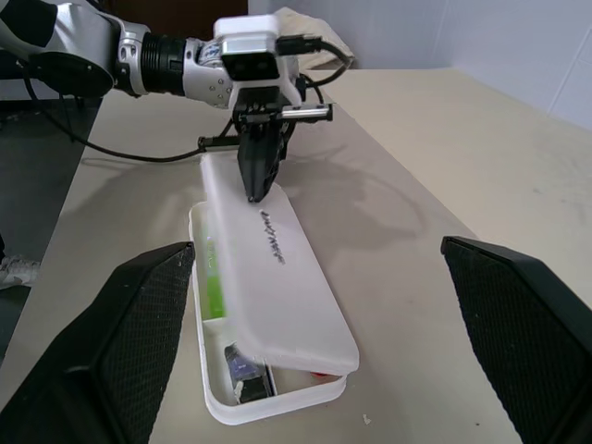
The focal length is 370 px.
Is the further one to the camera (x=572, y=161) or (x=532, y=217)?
(x=572, y=161)

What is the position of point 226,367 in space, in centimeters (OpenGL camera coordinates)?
(-4.2, -9.1, -22.4)

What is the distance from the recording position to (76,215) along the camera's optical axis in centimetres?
34.3

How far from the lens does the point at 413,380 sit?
22.4 cm

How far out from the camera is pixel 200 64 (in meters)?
0.32

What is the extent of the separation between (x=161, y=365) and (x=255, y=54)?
8.75 inches

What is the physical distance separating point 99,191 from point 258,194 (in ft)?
0.65

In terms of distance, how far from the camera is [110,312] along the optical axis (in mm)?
62

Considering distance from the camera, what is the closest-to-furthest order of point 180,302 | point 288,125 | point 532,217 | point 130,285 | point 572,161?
1. point 130,285
2. point 180,302
3. point 288,125
4. point 532,217
5. point 572,161

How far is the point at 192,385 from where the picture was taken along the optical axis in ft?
0.72

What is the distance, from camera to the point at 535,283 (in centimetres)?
6.9

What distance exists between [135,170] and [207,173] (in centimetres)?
14.9

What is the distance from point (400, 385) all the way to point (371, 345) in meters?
0.03

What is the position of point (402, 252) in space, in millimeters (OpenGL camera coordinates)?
(97, -28, -324)

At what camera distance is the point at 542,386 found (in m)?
0.06

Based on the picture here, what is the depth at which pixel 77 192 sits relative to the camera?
36.7 cm

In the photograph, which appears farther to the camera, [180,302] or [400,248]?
[400,248]

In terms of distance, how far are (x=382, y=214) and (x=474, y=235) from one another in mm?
90

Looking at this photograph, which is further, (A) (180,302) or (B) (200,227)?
(B) (200,227)

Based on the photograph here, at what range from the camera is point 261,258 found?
23.9 centimetres

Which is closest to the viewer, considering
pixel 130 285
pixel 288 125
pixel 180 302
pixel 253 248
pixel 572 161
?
pixel 130 285

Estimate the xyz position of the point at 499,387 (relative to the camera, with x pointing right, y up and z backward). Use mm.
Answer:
(43, -35, -75)

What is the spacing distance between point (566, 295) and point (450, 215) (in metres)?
0.33
